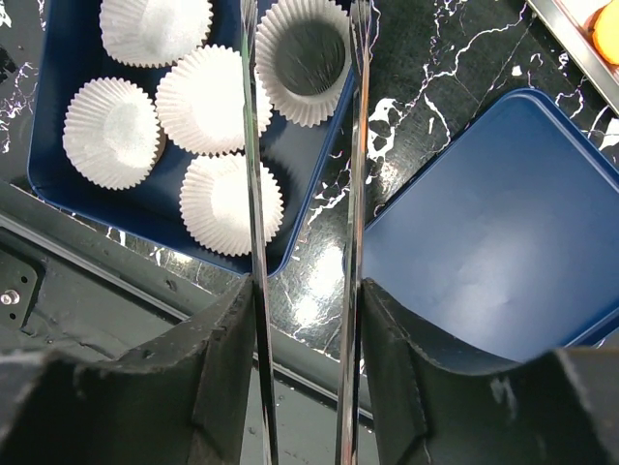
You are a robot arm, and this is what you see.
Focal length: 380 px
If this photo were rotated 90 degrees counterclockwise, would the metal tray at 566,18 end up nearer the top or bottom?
Top.
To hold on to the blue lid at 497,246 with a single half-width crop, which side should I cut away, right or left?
Left.
